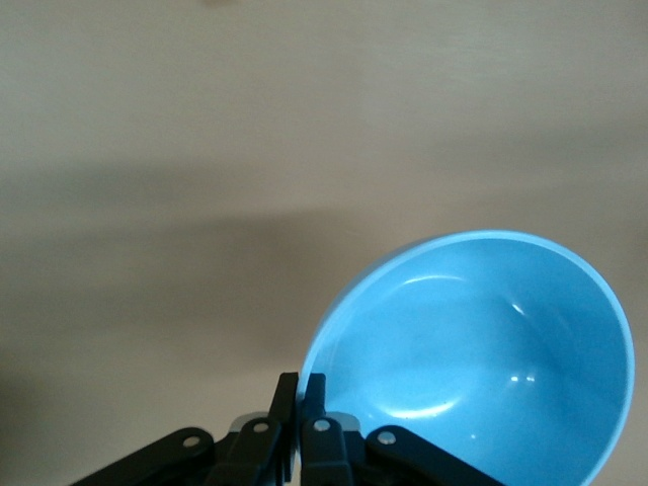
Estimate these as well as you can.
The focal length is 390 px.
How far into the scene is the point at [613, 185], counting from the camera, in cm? It's about 33.7 cm away.
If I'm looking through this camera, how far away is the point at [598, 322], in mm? 147 mm from the camera.
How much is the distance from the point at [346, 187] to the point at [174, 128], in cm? They're about 13.4 cm apart.
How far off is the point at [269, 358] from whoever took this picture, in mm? 354 mm from the camera.
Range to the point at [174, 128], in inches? Somewhere near 11.1 in.
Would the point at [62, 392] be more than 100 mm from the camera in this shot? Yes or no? yes
